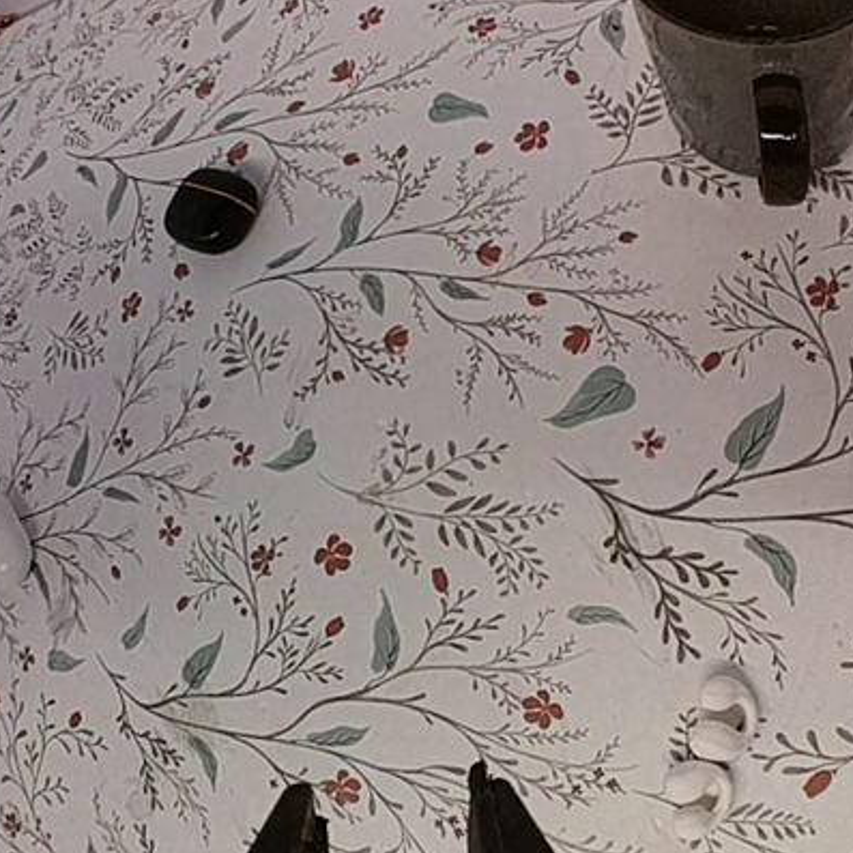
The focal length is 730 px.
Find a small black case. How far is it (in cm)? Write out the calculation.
Position in the image: (213, 209)
Opposite edges: (193, 248), (231, 173)
Size in the image = √((231 - 193)² + (248 - 173)²) = 84 px
Real size ≈ 4.3 cm
Distance from the camera = focal length × real size / size in the image = 730 × 4.3 / 84 = 37.4 cm
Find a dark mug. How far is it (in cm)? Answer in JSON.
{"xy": [757, 16], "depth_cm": 23.0}
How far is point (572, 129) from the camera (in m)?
0.293
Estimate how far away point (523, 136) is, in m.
0.304
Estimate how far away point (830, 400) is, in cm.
22.3
